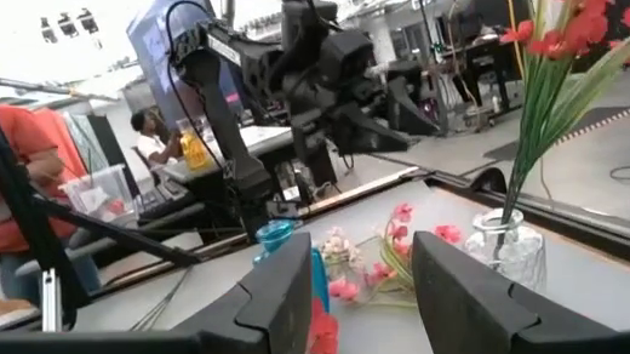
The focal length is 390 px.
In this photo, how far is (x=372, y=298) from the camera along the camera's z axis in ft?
1.57

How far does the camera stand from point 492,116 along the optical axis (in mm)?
5224

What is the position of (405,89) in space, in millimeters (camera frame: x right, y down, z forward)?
(103, -100, 444)

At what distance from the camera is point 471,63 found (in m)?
5.01

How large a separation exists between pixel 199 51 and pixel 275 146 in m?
0.59

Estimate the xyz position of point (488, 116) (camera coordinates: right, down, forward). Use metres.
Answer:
(2.353, -0.810, 5.217)

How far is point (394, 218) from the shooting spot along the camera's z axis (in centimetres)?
51.6

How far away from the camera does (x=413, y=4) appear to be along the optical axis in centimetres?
492.7

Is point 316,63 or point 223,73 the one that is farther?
point 223,73

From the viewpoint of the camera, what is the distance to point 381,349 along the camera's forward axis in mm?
385

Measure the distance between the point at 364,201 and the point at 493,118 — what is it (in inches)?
198.47

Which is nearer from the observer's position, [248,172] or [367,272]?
[367,272]

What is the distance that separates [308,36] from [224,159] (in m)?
0.37

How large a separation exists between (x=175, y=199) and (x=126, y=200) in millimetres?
392

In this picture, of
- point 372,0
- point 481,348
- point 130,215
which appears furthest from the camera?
point 372,0

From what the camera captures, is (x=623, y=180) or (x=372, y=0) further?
(x=372, y=0)

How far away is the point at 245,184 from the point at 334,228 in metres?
0.19

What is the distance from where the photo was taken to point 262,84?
0.54 m

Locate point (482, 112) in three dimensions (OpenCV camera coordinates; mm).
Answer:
(2251, -868, 5175)

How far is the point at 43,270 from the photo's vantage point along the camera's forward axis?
2.410ft

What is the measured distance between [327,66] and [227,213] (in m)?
0.81

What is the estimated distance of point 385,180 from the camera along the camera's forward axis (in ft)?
3.02

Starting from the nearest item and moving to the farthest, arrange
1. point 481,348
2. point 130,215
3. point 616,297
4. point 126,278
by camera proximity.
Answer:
point 481,348, point 616,297, point 126,278, point 130,215
